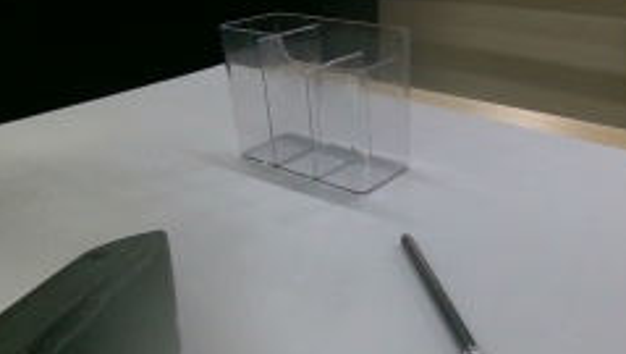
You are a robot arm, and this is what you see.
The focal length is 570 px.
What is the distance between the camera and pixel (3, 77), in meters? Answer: approx. 0.871 m
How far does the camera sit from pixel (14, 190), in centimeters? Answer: approx. 44.1 cm
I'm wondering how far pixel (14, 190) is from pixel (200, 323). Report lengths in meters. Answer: approx. 0.233 m
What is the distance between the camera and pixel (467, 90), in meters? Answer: approx. 1.694 m
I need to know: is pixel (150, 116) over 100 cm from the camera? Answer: nope
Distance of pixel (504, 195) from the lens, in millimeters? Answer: approx. 363 mm
